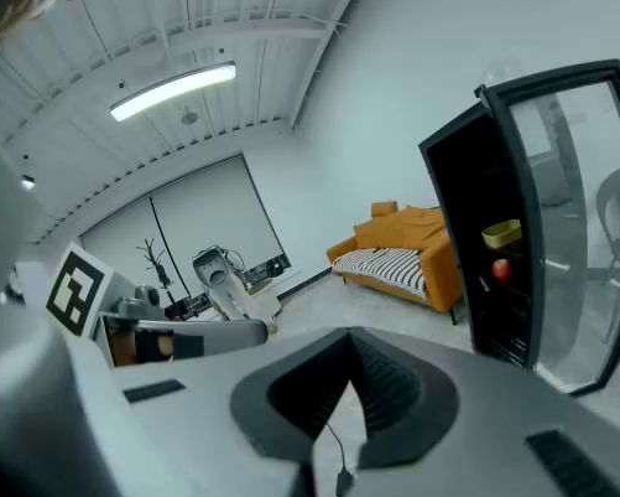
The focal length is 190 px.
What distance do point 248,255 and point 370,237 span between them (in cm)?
207.1

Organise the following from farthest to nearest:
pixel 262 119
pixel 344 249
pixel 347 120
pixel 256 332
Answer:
1. pixel 262 119
2. pixel 344 249
3. pixel 347 120
4. pixel 256 332

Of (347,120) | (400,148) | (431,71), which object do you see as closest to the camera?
(431,71)

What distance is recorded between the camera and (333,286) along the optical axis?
8.559ft

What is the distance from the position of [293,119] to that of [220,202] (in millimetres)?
1888

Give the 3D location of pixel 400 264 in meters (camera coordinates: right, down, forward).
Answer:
(0.676, 0.130, 1.302)

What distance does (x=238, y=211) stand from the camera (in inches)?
123.15

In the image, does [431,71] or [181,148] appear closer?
[431,71]

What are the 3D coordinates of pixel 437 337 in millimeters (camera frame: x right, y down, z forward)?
(756, 569, 929)

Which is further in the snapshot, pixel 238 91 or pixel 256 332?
pixel 238 91

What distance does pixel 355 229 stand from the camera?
95.20 inches

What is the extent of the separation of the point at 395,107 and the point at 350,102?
0.66m

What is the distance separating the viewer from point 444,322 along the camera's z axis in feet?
3.25

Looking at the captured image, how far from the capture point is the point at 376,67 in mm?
1095

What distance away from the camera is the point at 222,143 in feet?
9.44

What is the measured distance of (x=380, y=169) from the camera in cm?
168.8

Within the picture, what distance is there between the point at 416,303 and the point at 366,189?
4.492 ft

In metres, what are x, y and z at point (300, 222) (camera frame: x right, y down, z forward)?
(-0.175, -0.441, 3.191)

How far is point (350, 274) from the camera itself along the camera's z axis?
1.96m

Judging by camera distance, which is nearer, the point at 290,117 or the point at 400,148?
the point at 400,148

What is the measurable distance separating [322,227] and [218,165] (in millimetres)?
2131

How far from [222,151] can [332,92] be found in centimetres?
207.5

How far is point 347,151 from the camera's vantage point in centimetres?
206.8
